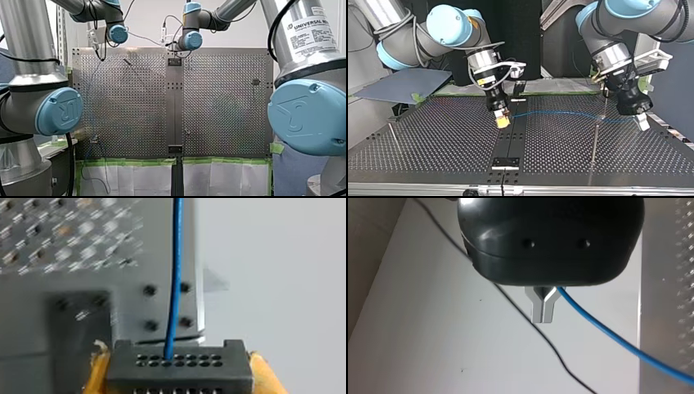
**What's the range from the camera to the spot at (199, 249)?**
36.3 centimeters.

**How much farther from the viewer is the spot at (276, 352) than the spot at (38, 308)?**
6.3 centimeters.

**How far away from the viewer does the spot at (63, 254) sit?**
33.8 centimeters.

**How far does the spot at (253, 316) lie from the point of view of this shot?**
39.0 centimeters.

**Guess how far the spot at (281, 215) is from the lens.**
37.6 centimeters.

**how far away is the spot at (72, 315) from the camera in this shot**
33.9 centimeters.

